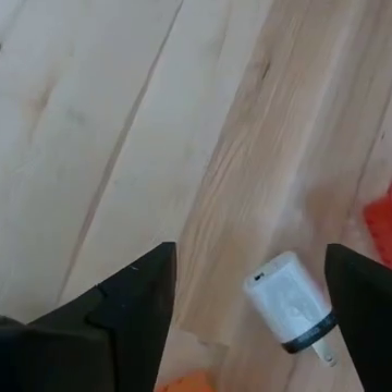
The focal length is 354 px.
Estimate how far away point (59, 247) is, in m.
0.174
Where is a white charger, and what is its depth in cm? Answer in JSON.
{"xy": [288, 300], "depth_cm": 15.0}
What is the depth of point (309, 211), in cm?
18.3
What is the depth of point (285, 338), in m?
0.151
